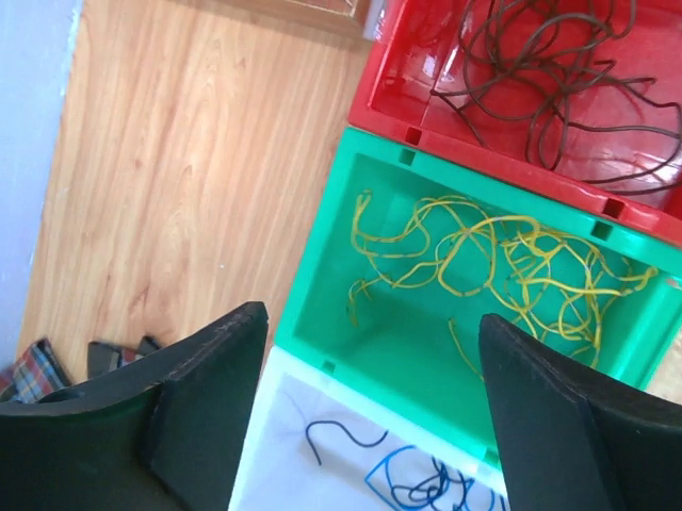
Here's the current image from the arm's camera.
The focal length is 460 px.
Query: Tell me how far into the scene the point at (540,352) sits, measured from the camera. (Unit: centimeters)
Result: approximately 10.3 centimeters
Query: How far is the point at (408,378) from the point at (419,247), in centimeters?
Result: approximately 8.6 centimeters
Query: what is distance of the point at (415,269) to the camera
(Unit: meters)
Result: approximately 0.289 meters
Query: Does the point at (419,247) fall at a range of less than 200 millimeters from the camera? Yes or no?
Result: no
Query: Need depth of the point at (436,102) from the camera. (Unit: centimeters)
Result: approximately 27.2 centimeters
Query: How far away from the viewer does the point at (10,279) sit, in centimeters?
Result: approximately 44.1 centimeters
